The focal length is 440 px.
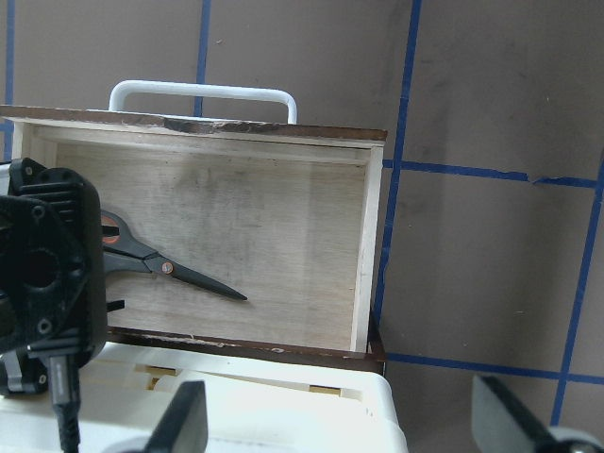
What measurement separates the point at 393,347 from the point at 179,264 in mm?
284

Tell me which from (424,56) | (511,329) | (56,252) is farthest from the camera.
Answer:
(511,329)

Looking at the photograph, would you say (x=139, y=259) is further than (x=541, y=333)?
No

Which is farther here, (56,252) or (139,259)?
(139,259)

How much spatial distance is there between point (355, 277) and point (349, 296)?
0.061 ft

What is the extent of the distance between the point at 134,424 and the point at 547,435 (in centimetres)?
23.5

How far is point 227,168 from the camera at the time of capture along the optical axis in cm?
41.8

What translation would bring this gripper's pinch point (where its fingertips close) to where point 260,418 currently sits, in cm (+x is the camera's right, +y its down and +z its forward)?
(-3.9, 6.3, 11.6)

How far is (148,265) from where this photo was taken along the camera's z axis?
414 millimetres

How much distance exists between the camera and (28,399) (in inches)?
11.35

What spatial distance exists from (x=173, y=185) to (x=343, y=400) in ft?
0.821

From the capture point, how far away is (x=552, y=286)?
1.710 feet

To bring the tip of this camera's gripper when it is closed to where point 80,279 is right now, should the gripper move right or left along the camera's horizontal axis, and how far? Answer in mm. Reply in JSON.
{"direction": "left", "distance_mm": 120}

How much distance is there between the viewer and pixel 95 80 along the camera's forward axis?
0.526m

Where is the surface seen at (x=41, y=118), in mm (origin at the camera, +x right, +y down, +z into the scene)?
(-212, -89, 355)

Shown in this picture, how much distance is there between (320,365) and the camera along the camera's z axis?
13.05 inches

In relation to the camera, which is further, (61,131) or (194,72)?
(194,72)

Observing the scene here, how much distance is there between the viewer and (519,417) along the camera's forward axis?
11.6 cm

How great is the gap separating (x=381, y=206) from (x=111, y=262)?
30.1cm

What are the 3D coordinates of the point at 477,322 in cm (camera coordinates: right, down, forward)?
(21.1, 11.4, 53.2)

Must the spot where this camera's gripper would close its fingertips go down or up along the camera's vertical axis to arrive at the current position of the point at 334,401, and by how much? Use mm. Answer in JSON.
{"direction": "down", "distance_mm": 61}

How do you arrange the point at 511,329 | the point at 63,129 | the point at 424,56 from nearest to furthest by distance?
the point at 63,129, the point at 424,56, the point at 511,329

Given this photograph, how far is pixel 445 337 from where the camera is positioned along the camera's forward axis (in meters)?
0.537

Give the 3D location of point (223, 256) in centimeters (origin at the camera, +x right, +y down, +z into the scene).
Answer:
(-7.6, 2.7, 41.9)

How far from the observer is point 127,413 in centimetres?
27.2

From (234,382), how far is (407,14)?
42.9 cm

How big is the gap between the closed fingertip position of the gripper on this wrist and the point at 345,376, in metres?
0.171
